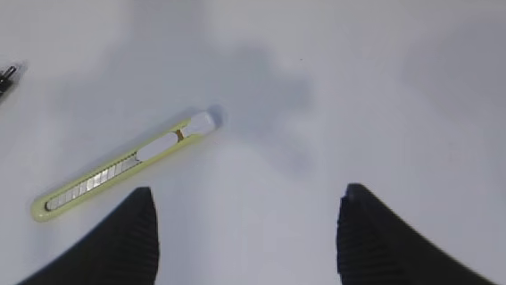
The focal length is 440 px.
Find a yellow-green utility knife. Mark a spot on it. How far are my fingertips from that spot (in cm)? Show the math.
Where the fingertips would meet: at (245, 197), depth ≈ 12.1 cm
Yellow-green utility knife: at (108, 174), depth ≈ 27.8 cm
Forward = object depth − fingertip depth = 27.8 − 12.1 = 15.7 cm
Right of the fingertips ≈ -8.8 cm
Down from the fingertips ≈ 1.8 cm
Straight-line distance = √(forward² + right² + down²) = √(15.7² + (-8.8)² + 1.8²) = 18.1 cm
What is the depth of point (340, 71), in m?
0.293
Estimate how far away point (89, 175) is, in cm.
27.9
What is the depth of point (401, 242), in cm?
8.7
